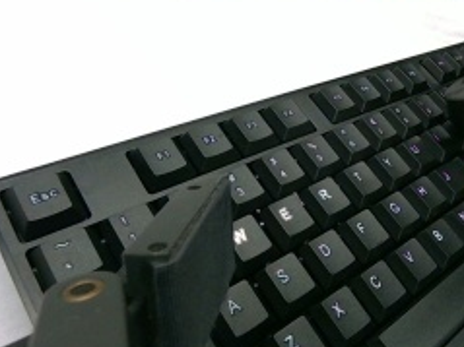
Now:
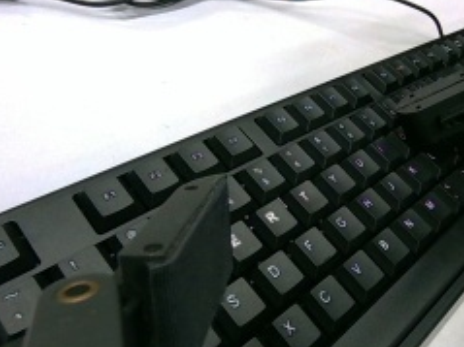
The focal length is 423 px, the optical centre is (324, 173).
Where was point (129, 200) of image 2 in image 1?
[182, 162]
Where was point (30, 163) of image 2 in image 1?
[83, 118]
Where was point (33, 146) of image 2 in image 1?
[88, 101]
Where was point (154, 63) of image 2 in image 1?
[209, 31]
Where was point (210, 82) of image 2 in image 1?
[264, 55]
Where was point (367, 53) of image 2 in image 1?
[423, 42]
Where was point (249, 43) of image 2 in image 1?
[304, 21]
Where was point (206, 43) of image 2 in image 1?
[262, 17]
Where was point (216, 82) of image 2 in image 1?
[270, 56]
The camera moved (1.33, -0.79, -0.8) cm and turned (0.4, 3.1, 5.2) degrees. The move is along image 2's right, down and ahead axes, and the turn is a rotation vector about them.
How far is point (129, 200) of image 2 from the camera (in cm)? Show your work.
Same point in image 1: (182, 162)
Lens distortion: small
Corrected for the turn = (182, 162) rotated by (-0.4, -3.1, -5.2) degrees = (156, 179)
Disparity in x = 156 - 129 = 27 px
Pixels from centre = 156 - 324 = -168 px
Depth = (focal length * move right - pixels from centre * move ahead) / disparity = (423 * 1.33 - (-168) * (-0.8)) / 27 = (562.59 - 134.4) / 27 = 428.19 / 27 = 15.9 cm
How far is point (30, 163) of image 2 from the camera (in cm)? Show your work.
Same point in image 1: (83, 118)
Lens distortion: small
Corrected for the turn = (83, 118) rotated by (-0.4, -3.1, -5.2) degrees = (48, 143)
Disparity in y = 143 - 163 = -20 px
Pixels from centre = 143 - 173 = -30 px
Depth = (focal length * move down - pixels from centre * move ahead) / disparity = (423 * (-0.79) - (-30) * (-0.8)) / (-20) = (-334.17 - 24) / (-20) = -358.17 / (-20) = 17.9 cm
